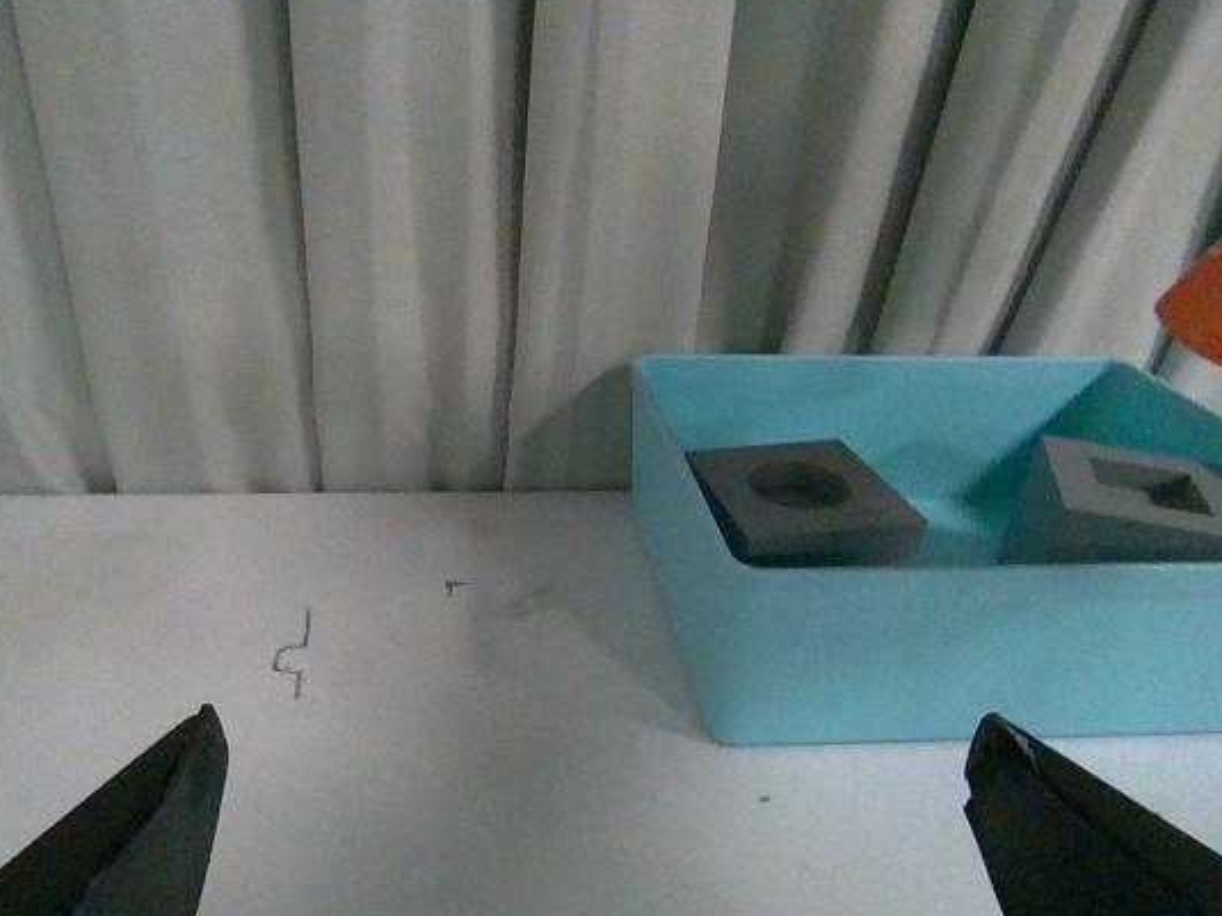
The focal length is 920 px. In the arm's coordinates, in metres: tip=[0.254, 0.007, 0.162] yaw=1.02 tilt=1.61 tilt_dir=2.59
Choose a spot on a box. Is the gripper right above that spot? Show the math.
Box: pixel (864, 647)
Where the gripper would land: below the picture
Gap right in the picture ~ 0.152 m
Gap up in the picture ~ 0.234 m
Picture right, in the arm's axes = (cos(yaw), sin(yaw)) = (cos(1.02), sin(1.02)) = (0.523, 0.852)
Picture up, in the arm's axes = (-sin(yaw), cos(yaw)) = (-0.852, 0.523)
Move = gap right * picture right + gap up * picture up = 0.152 * (0.523, 0.852) + 0.234 * (-0.852, 0.523) = (-0.120, 0.252) m
Target = tip + move = (0.254, 0.007) + (-0.120, 0.252) = (0.134, 0.259) m
Distance to move = sqrt((-0.120)**2 + 0.252**2) = 0.279 m
Lined up (within 0.02 m)? 0.279 >= 0.02, so no
